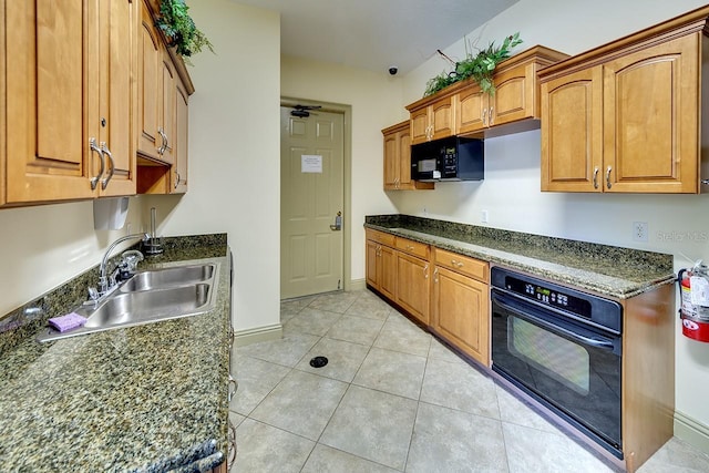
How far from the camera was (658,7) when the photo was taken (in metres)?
1.85

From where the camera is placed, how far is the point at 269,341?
9.73ft

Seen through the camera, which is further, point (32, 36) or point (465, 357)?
point (465, 357)

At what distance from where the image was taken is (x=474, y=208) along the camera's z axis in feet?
10.7

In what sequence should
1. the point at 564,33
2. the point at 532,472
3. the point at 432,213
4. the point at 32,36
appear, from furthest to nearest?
1. the point at 432,213
2. the point at 564,33
3. the point at 532,472
4. the point at 32,36

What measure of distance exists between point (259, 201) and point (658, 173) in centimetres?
267

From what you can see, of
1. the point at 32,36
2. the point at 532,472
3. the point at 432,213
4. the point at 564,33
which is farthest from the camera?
the point at 432,213

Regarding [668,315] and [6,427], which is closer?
[6,427]

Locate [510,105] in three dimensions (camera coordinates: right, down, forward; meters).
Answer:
(1.10, -0.92, 2.29)

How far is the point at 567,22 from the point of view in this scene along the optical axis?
233cm

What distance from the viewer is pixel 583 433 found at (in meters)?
1.73

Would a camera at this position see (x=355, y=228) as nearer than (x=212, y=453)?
No

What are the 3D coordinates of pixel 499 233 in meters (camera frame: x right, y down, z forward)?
(1.32, -0.03, 2.96)

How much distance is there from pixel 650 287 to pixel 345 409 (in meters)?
1.80

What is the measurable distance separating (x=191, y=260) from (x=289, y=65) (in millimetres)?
2682

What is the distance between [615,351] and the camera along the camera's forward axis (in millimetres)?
1548

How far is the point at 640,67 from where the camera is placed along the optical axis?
158cm

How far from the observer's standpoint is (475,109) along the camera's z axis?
8.52 feet

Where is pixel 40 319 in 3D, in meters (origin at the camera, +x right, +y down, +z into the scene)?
(-1.11, 0.29, 1.15)

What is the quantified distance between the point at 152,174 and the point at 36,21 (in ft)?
4.91

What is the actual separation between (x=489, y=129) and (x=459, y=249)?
0.98 meters

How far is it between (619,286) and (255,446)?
2.02 metres

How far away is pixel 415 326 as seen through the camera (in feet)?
10.8
